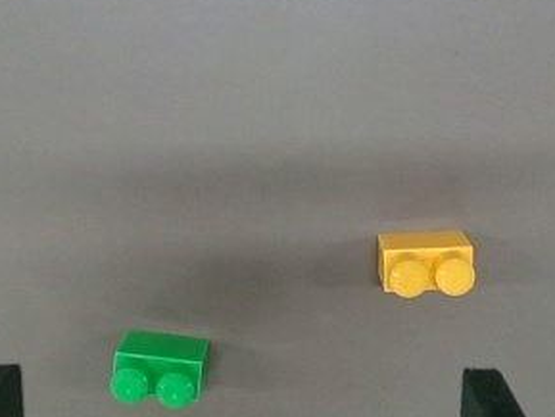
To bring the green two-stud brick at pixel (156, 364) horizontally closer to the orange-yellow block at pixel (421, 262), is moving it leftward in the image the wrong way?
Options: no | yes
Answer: yes
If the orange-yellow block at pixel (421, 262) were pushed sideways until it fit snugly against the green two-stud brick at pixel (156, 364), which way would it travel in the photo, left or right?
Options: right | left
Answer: left
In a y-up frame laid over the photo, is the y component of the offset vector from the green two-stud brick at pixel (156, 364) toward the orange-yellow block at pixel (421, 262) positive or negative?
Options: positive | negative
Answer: positive
